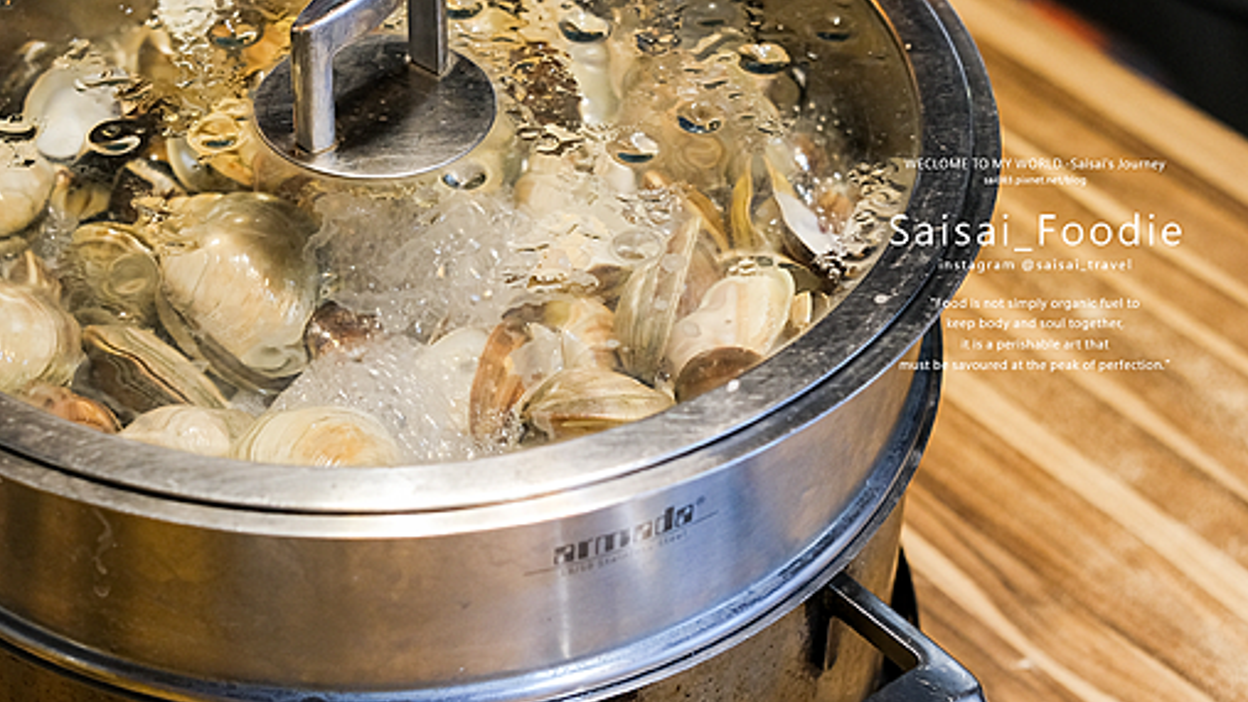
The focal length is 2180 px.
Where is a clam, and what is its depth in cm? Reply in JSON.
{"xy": [237, 282], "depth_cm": 58.5}
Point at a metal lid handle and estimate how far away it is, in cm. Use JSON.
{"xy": [377, 72], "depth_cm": 62.4}
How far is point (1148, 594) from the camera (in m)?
0.74
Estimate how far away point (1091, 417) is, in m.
0.79
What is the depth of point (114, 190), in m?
0.61
